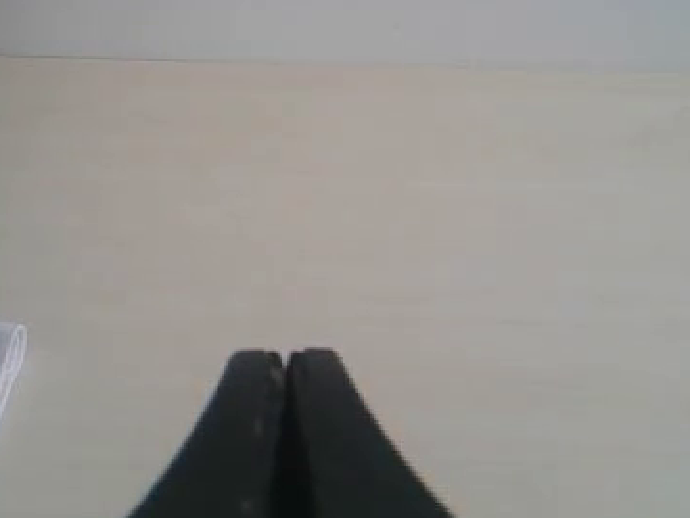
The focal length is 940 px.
<question>If you measured straight from pixel 71,423 to pixel 480,336 with a ruler, what would you get? [m]</question>
<answer>0.180 meters</answer>
<question>I wonder if pixel 244,139 is further away from the camera than pixel 71,423. Yes or no?</question>
<answer>yes</answer>
<question>Depth of pixel 349,436 from the viewer? [m]</question>
<answer>0.096 meters</answer>
<question>Relative to the camera, is pixel 480,336 farther off than pixel 598,16? Yes or no?</question>
<answer>no</answer>
